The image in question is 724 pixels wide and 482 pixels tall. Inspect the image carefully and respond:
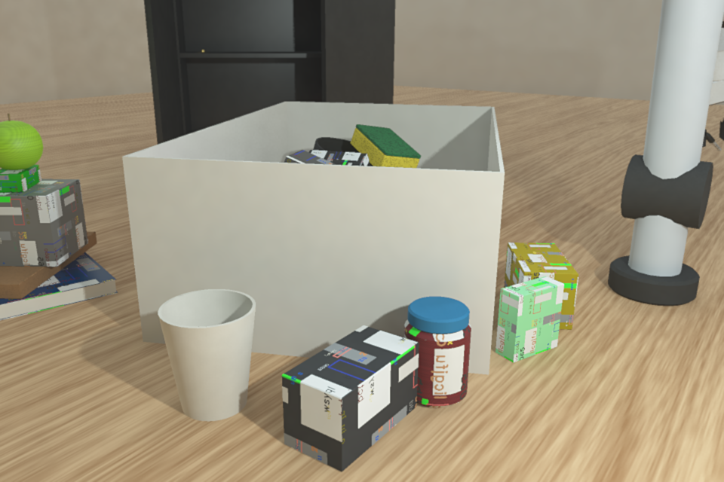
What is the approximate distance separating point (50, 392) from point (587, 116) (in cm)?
268.6

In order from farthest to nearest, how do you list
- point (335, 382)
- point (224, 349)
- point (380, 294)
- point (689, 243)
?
point (689, 243) > point (380, 294) > point (224, 349) > point (335, 382)

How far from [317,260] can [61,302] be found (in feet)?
1.294

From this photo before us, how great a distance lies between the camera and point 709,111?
10.050ft

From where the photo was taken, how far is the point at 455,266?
64.8cm

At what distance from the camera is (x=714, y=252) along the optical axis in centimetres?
106.7

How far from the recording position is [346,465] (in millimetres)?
529

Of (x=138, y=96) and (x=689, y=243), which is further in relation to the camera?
(x=138, y=96)

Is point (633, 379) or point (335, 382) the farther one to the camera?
point (633, 379)

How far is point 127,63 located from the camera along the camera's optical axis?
370.3 centimetres

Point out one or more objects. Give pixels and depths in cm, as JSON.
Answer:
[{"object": "box", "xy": [529, 318], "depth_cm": 69.7}, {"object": "sponge", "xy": [384, 147], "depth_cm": 100.6}]

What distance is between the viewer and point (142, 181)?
2.239 ft

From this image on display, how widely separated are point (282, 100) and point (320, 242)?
1.408 meters

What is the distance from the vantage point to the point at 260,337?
71.5 centimetres

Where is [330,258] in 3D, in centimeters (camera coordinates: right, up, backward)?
(-3.3, -1.9, -67.0)

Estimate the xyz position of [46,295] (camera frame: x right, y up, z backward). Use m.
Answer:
(-0.412, -0.071, -0.827)

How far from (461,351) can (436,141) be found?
2.218 feet

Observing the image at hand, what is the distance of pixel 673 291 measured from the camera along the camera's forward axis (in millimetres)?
844
